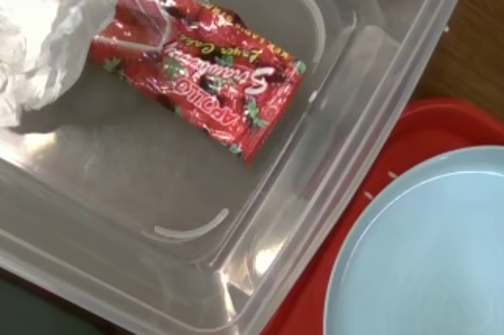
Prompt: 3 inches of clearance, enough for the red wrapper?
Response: Yes.

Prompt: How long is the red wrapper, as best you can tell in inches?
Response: About 3.5 inches.

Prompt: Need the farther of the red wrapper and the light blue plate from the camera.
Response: The light blue plate.

